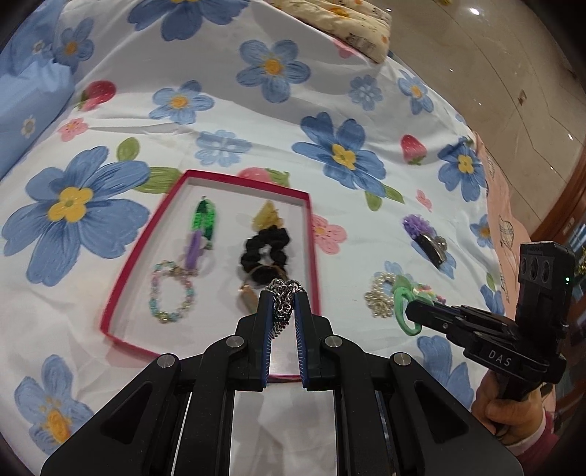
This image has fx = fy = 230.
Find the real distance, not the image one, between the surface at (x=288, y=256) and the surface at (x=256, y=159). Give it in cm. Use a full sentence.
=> In the real scene, the surface at (x=288, y=256) and the surface at (x=256, y=159) are separated by 23cm, point to point.
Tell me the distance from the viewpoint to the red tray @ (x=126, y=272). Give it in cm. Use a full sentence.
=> The camera sees the red tray @ (x=126, y=272) at a depth of 20cm.
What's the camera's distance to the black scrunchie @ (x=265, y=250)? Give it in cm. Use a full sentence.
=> The black scrunchie @ (x=265, y=250) lies at roughly 29cm from the camera.
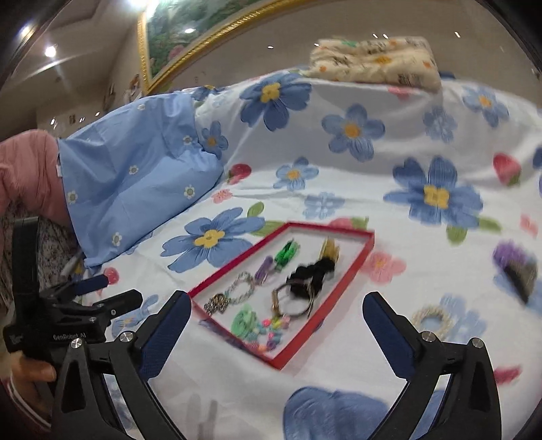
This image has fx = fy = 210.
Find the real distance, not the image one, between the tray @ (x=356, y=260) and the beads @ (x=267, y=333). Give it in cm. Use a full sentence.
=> In the real scene, the tray @ (x=356, y=260) and the beads @ (x=267, y=333) are separated by 17cm, point to point.
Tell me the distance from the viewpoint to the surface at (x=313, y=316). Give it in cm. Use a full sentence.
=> The camera sees the surface at (x=313, y=316) at a depth of 23cm.
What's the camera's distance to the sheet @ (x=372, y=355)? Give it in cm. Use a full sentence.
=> The sheet @ (x=372, y=355) lies at roughly 19cm from the camera.
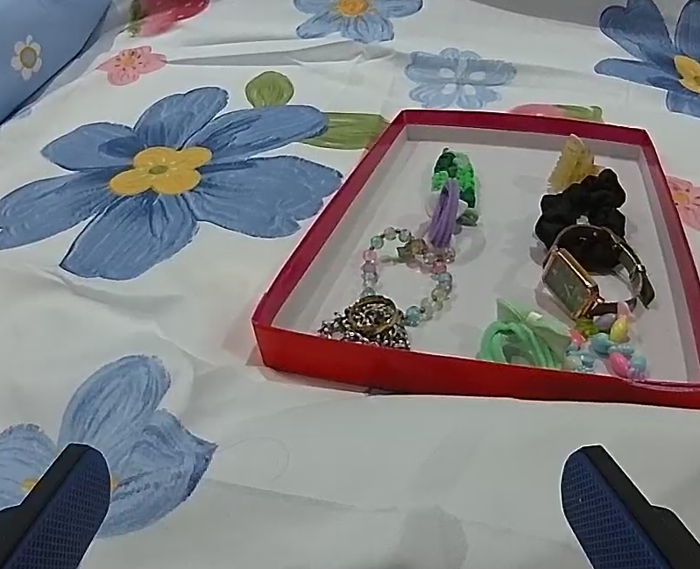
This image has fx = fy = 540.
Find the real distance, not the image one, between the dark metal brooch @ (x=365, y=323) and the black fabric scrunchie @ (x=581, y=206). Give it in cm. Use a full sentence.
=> In the real scene, the dark metal brooch @ (x=365, y=323) and the black fabric scrunchie @ (x=581, y=206) are separated by 16cm, point to point.
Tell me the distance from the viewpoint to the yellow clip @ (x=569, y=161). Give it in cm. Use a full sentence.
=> The camera sees the yellow clip @ (x=569, y=161) at a depth of 35cm.
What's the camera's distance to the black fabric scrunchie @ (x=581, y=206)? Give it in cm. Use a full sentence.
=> The black fabric scrunchie @ (x=581, y=206) lies at roughly 32cm from the camera.
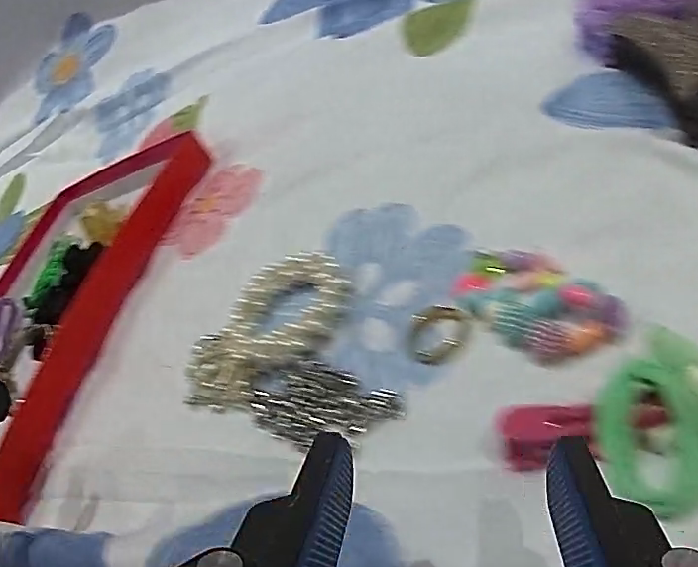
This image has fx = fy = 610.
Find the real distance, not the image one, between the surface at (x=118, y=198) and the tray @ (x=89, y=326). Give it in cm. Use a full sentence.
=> In the real scene, the surface at (x=118, y=198) and the tray @ (x=89, y=326) are separated by 18cm, point to point.
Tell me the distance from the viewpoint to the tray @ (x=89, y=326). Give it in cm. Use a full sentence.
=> The camera sees the tray @ (x=89, y=326) at a depth of 34cm.
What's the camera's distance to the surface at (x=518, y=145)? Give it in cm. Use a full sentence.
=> The surface at (x=518, y=145) lies at roughly 27cm from the camera.
